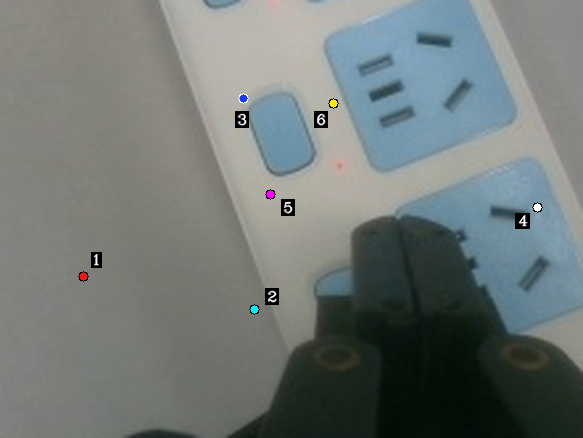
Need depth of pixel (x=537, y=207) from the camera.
118 mm.
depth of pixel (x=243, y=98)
131 mm.
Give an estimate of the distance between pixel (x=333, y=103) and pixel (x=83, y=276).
84 mm.
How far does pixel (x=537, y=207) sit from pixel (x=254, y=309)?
76 mm.
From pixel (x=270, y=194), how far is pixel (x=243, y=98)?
22 mm.
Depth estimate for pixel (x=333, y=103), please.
127 mm.
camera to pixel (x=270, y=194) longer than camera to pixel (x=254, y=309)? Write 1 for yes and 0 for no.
0
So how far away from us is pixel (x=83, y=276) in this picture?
161 mm.
